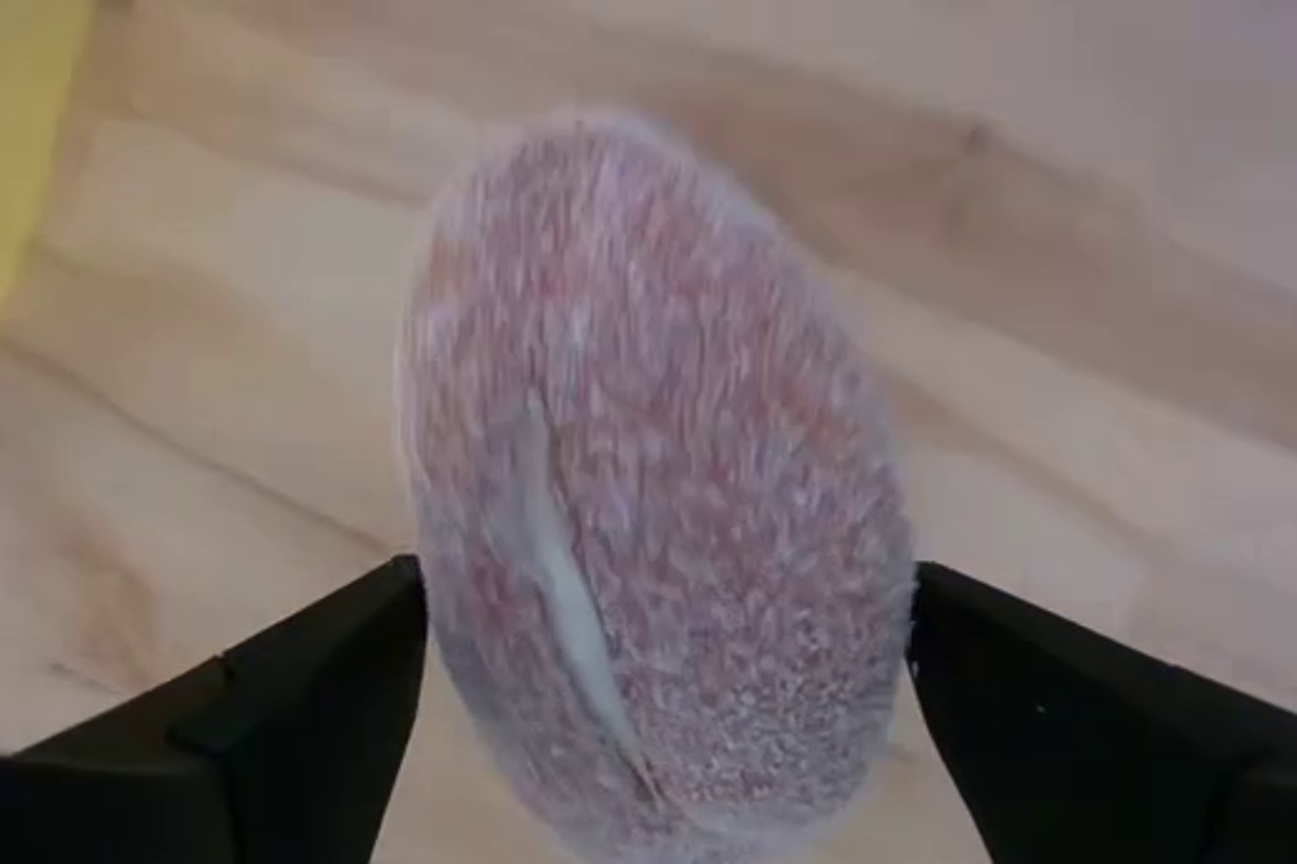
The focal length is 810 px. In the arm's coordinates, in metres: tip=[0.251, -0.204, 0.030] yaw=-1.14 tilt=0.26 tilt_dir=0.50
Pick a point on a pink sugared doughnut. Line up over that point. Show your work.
Pink sugared doughnut: pixel (654, 489)
Going straight down, the gripper lands at: (669, 592)
Gap right in the picture ≈ -0.003 m
Gap up in the picture ≈ 0.016 m
Picture right, in the arm's axes = (cos(yaw), sin(yaw)) = (cos(-1.14), sin(-1.14)) = (0.418, -0.909)
Picture up, in the arm's axes = (-sin(yaw), cos(yaw)) = (0.909, 0.418)
Move = gap right * picture right + gap up * picture up = -0.003 * (0.418, -0.909) + 0.016 * (0.909, 0.418) = (0.013, 0.009) m
Target = tip + move = (0.251, -0.204) + (0.013, 0.009) = (0.264, -0.195) m
Length of the move = sqrt(0.013^2 + 0.009^2) = 0.016 m
Already lined up (within 0.02 m)? 0.016 < 0.02, so yes
